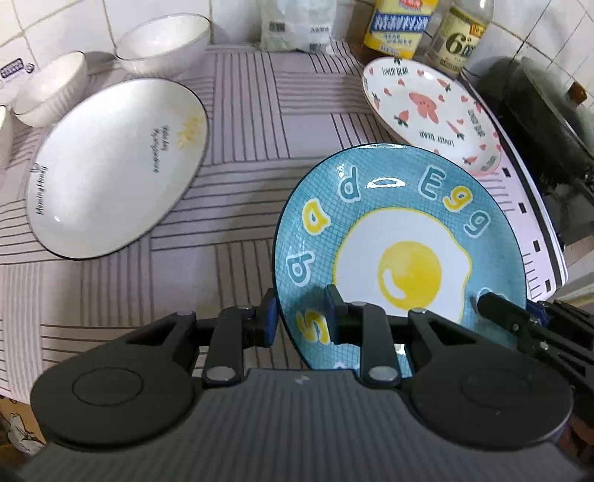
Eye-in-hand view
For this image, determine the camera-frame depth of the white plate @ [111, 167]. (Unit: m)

0.208 metres

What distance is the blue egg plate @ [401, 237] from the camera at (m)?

0.200 metres

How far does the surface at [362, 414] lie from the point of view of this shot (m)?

0.047 metres

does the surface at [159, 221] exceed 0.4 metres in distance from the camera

no

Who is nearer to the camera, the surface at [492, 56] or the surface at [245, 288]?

the surface at [245, 288]

